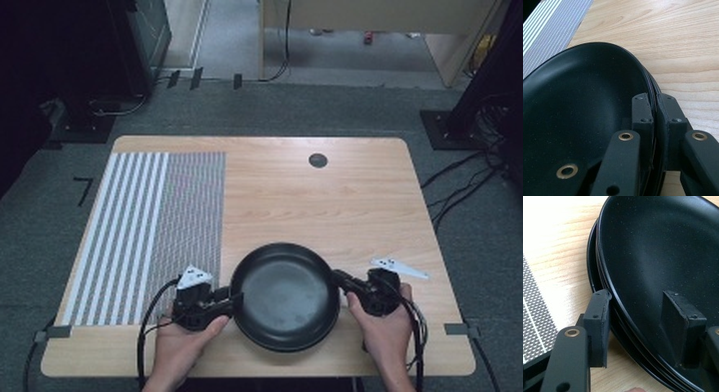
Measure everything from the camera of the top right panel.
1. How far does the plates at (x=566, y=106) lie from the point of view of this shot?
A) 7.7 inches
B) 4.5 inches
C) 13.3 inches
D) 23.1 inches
A
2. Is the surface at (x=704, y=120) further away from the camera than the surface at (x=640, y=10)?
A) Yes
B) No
B
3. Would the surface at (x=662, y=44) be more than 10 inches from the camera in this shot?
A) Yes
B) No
B
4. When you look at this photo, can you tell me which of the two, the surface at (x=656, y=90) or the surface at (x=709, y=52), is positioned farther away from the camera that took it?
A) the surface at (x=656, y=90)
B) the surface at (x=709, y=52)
B
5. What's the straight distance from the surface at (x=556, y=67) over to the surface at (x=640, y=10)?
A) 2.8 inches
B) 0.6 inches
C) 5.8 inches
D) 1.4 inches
C
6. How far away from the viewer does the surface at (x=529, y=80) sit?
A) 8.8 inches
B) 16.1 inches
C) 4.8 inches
A
